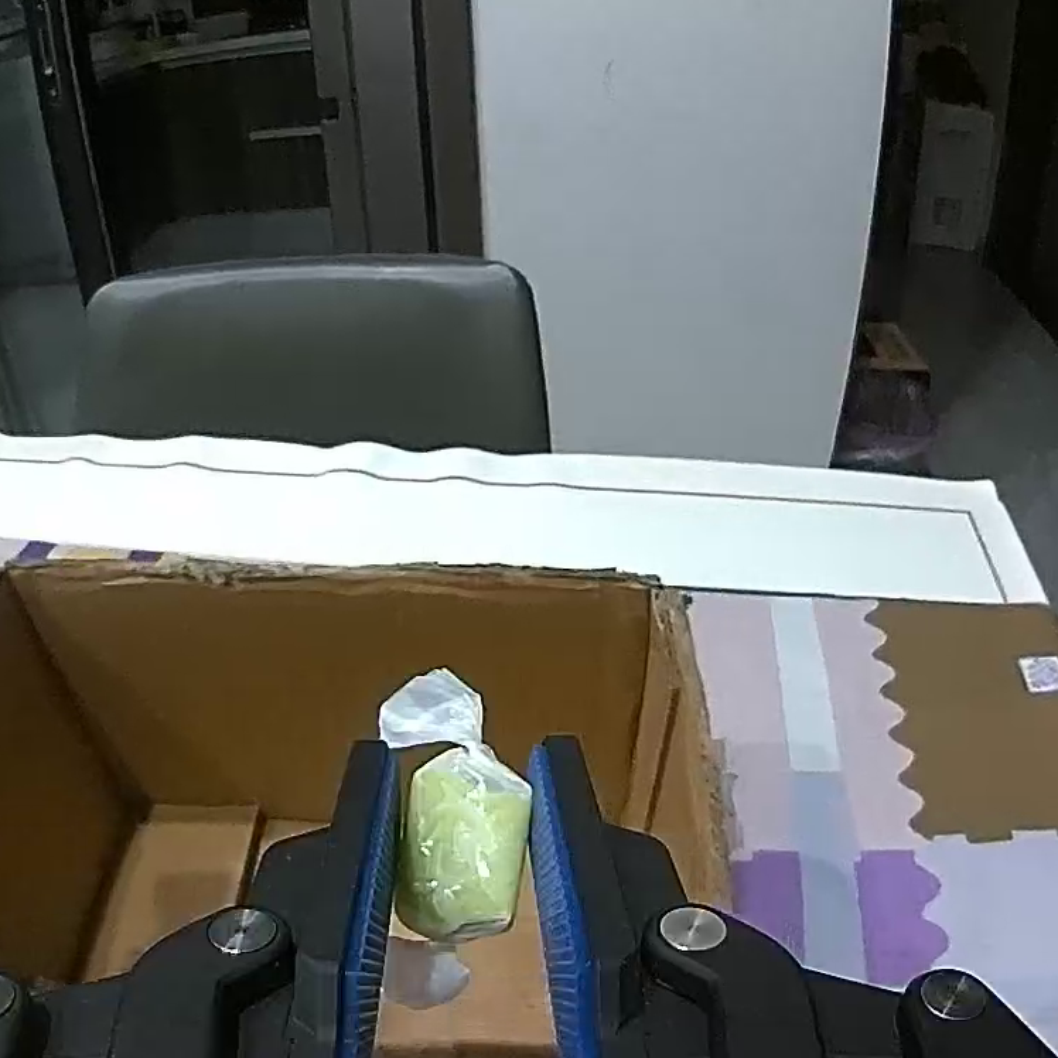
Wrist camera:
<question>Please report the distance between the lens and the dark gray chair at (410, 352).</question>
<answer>626 mm</answer>
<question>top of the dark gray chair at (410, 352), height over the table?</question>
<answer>99 mm</answer>
